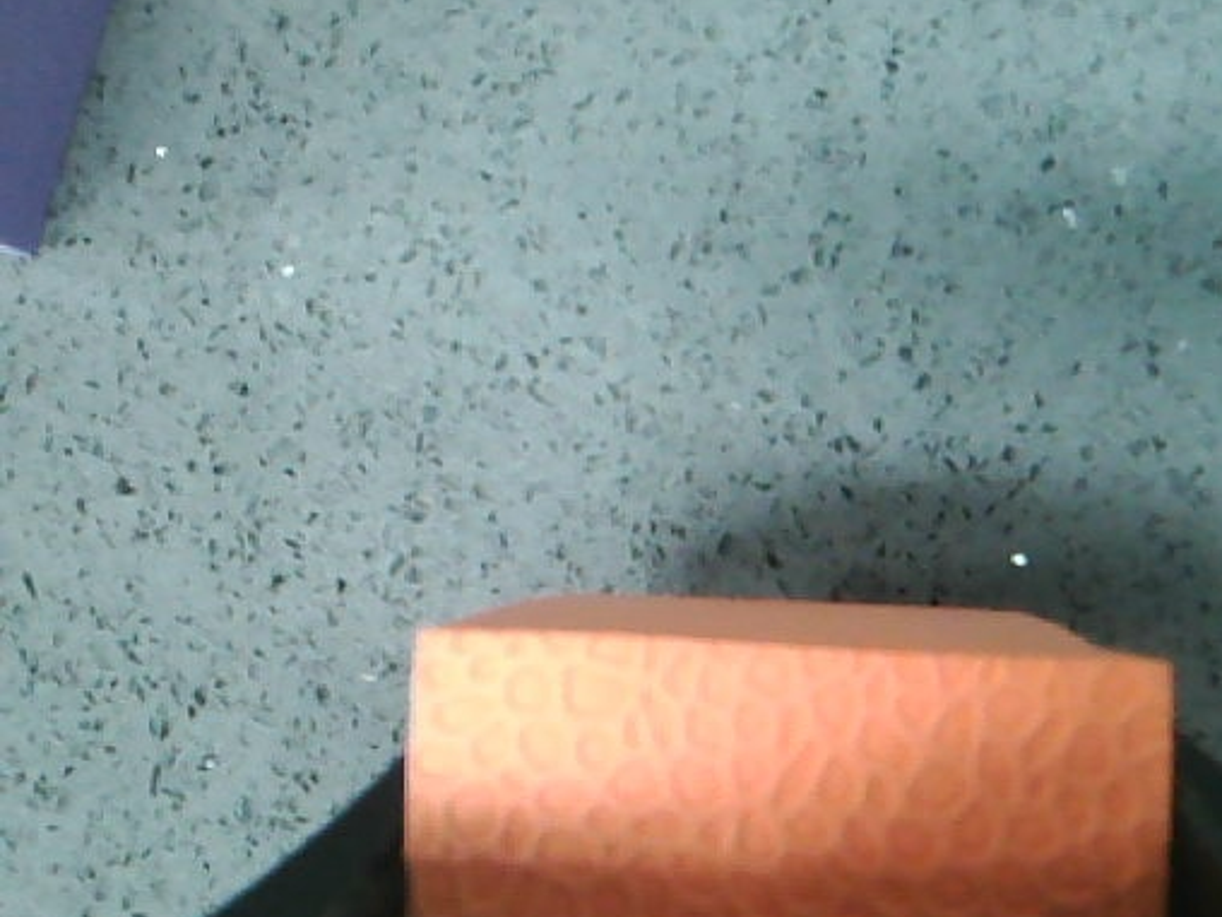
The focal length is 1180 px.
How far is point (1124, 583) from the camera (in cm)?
17.3
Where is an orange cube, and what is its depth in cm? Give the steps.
Position in the image: (746, 833)
Edge pixels: (407, 832), (1167, 832)
Span in the image = 1167 - 407 = 760 px
Physical span ≈ 5.7 cm
Depth = focal length × physical span / span in the image = 1180 × 5.7 / 760 = 8.8 cm
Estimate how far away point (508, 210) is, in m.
0.194
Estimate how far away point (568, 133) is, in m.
0.195
